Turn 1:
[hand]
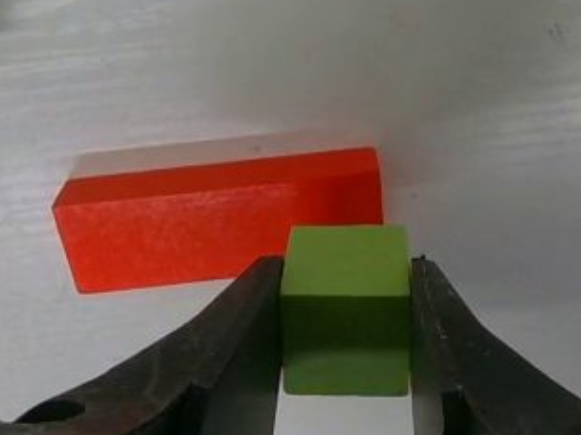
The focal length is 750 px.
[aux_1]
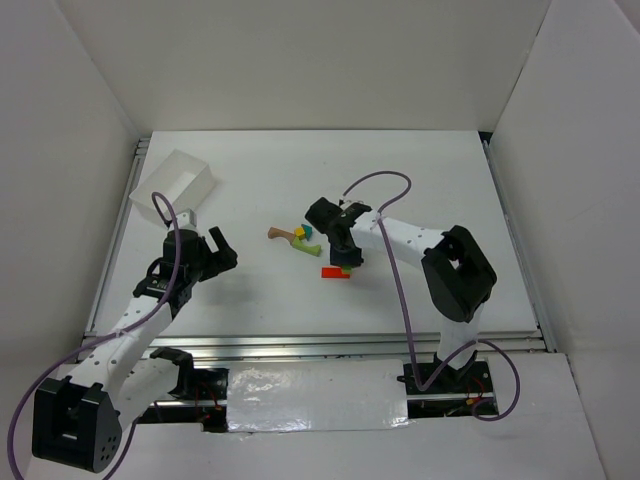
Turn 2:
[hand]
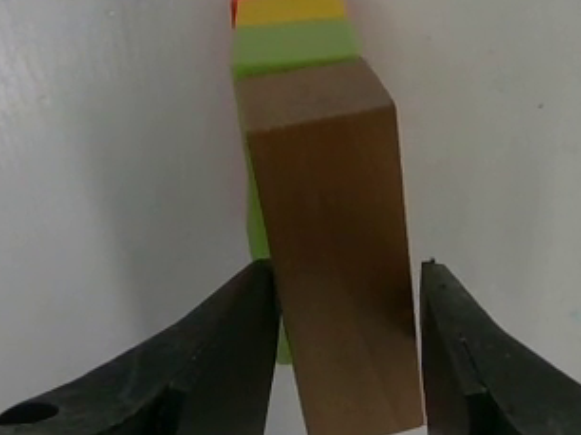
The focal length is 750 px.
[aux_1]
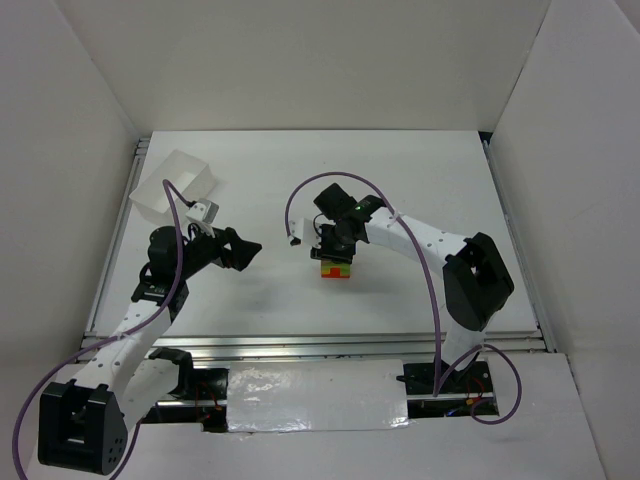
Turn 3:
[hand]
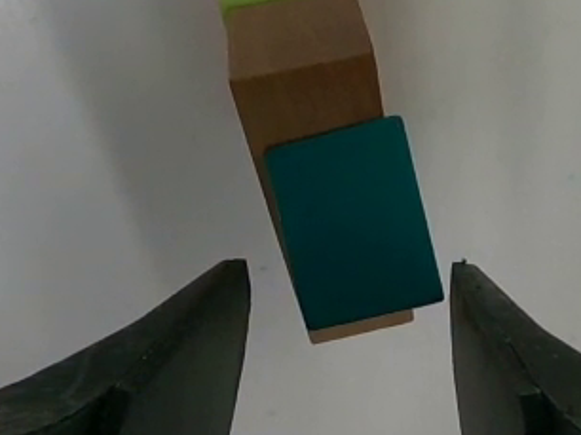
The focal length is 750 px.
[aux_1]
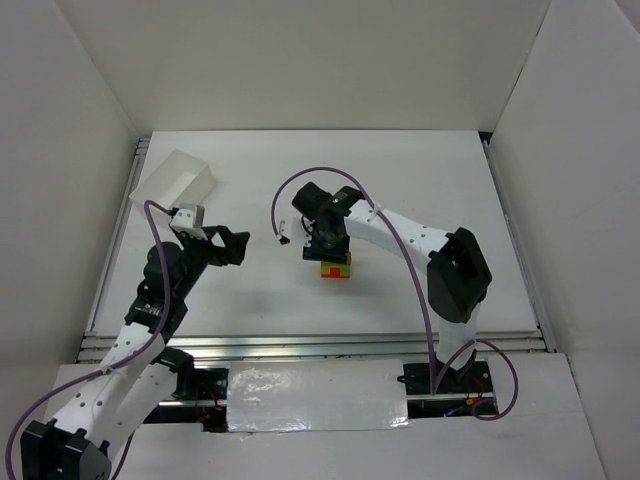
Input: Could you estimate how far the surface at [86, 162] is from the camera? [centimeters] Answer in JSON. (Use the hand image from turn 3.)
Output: {"answer_cm": 24.3}
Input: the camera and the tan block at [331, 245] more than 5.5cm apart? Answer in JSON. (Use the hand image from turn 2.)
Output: {"answer": true}
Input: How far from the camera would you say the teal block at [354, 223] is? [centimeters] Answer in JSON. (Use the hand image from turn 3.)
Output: {"answer_cm": 13.3}
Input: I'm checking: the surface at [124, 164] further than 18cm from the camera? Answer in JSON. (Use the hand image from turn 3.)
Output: {"answer": true}
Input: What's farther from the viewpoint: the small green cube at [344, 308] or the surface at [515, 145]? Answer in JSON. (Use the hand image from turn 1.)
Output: {"answer": "surface at [515, 145]"}
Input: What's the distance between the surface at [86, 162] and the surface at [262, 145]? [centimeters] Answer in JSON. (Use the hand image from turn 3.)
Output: {"answer_cm": 12.6}
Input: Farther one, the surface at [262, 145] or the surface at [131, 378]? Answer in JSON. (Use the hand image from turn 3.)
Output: {"answer": "surface at [262, 145]"}
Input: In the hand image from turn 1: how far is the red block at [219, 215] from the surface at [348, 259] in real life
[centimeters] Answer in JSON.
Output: {"answer_cm": 4.2}
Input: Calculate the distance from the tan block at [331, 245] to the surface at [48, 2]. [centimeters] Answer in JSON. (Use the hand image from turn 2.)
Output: {"answer_cm": 11.0}
